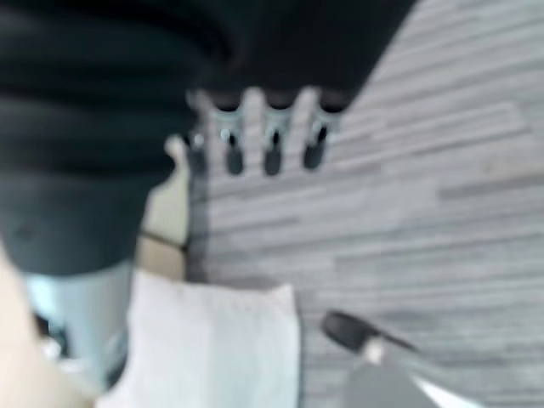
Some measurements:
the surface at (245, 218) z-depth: 31.1 inches
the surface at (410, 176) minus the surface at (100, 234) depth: 21.4 inches
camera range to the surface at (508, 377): 19.3 inches
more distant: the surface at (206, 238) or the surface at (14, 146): the surface at (206, 238)
